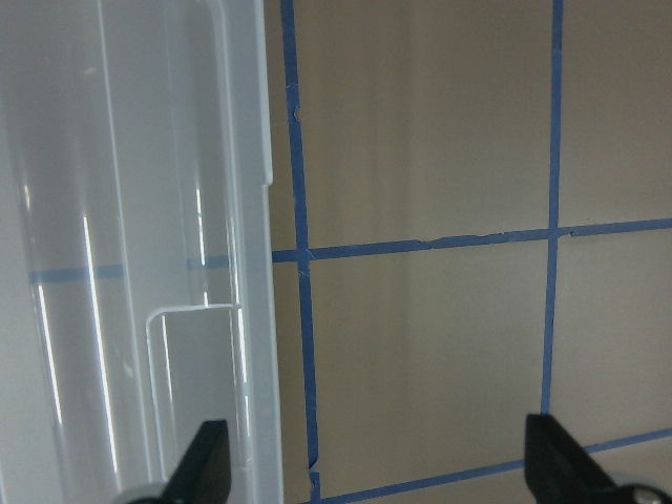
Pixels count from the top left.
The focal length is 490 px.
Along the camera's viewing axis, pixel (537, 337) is 47.7 centimetres out.
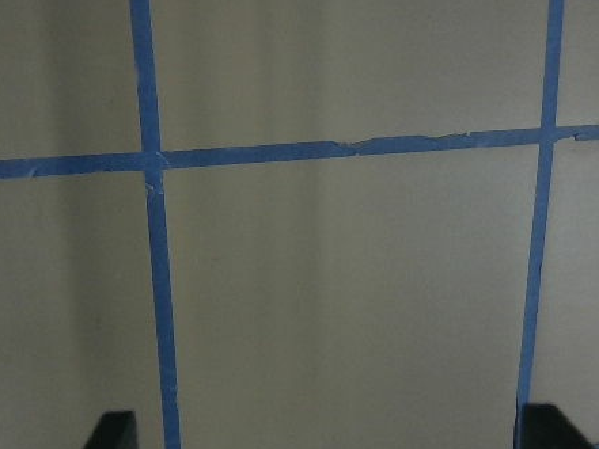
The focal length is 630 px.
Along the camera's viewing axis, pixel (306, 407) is 41.1 centimetres out.
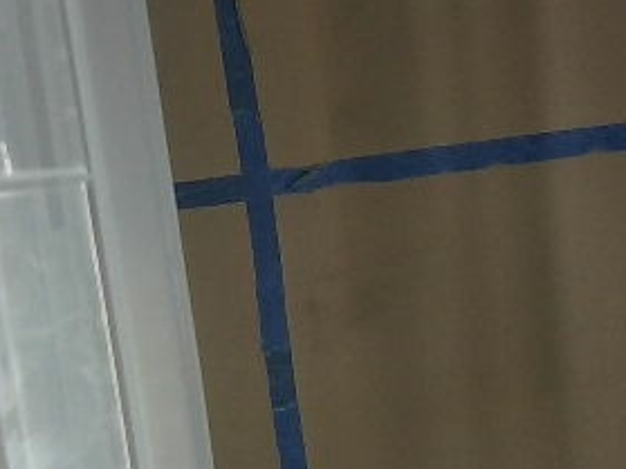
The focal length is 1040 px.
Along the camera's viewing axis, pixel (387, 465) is 39.5 centimetres out.
